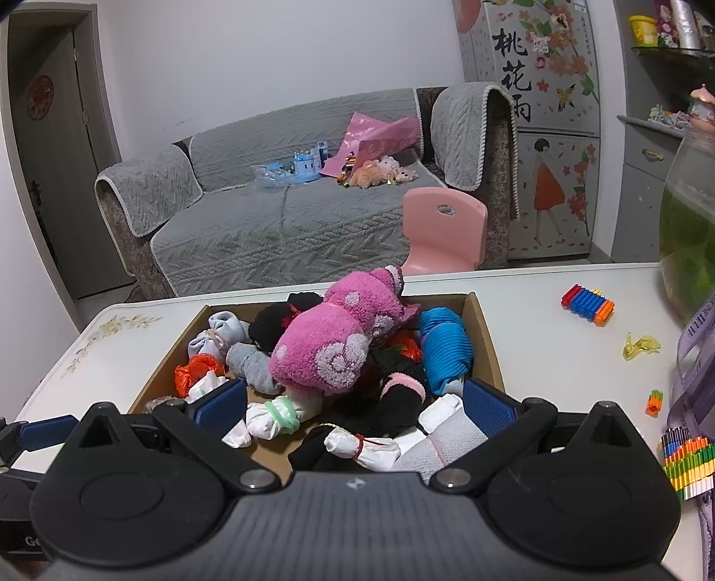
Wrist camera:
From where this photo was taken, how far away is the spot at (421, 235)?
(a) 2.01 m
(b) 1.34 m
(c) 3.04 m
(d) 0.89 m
(d)
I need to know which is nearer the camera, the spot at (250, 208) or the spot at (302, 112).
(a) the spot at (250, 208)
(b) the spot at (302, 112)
(a)
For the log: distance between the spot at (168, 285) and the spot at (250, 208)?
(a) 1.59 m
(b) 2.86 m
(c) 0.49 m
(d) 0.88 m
(c)
